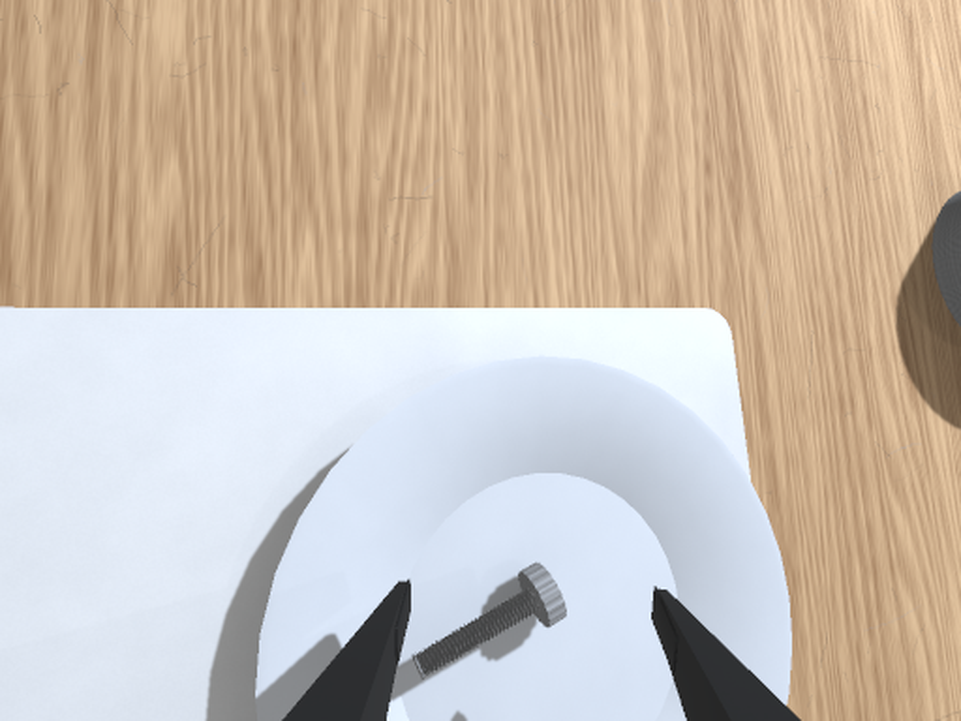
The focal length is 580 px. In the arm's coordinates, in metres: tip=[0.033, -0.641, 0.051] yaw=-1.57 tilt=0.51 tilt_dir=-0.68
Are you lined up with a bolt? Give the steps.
Bolt: at (503, 616)
Going straight down, the gripper lands at: (488, 572)
Error right in the picture ~ 0.001 m
Error up in the picture ~ -0.012 m
Picture right, in the arm's axes = (cos(yaw), sin(yaw)) = (cos(-1.57), sin(-1.57)) = (0.001, -1.000)
Picture up, in the arm's axes = (-sin(yaw), cos(yaw)) = (1.000, 0.001)
Move = error right * picture right + error up * picture up = 0.001 * (0.001, -1.000) + (-0.012) * (1.000, 0.001) = (-0.012, -0.001) m
Target = tip + move = (0.033, -0.641) + (-0.012, -0.001) = (0.021, -0.642) m
Distance to move = sqrt((-0.012)**2 + (-0.001)**2) = 0.012 m
Lined up (within 0.02 m)? 0.012 < 0.02, so yes
